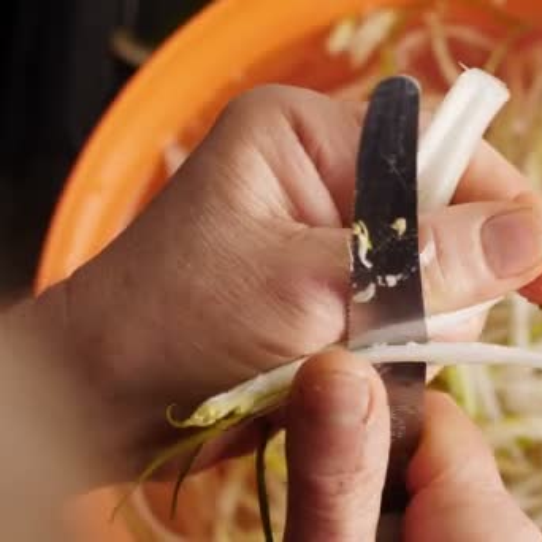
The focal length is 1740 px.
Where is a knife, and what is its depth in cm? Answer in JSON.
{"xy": [392, 273], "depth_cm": 39.4}
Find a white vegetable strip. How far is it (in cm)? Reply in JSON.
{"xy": [457, 135], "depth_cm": 45.2}
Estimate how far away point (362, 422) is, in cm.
37.8
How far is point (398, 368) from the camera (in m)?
0.417
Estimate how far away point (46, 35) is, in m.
0.606
